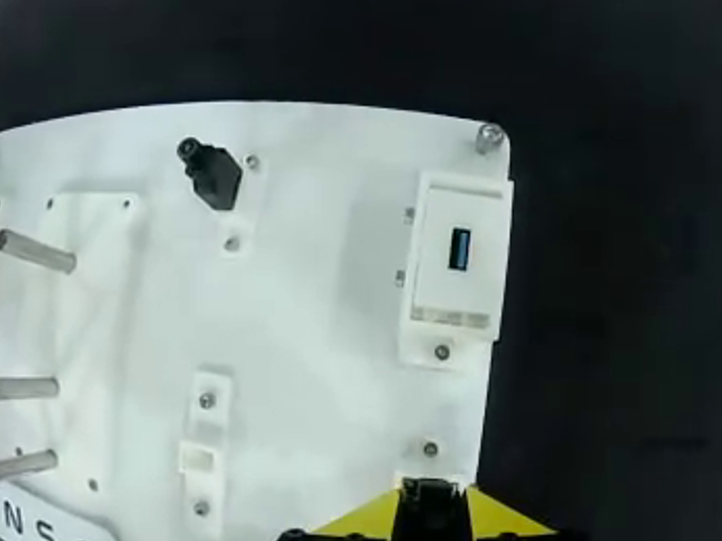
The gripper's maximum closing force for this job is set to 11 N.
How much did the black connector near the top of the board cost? I can't tell its cost from a photo.
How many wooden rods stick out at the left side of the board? The rods at the left aren't wooden; they look like grey metal.
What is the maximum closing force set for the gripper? The maximum closing force is set to 11 N.
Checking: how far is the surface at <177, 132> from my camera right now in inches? 6.6 inches
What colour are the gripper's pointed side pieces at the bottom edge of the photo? They are yellow.
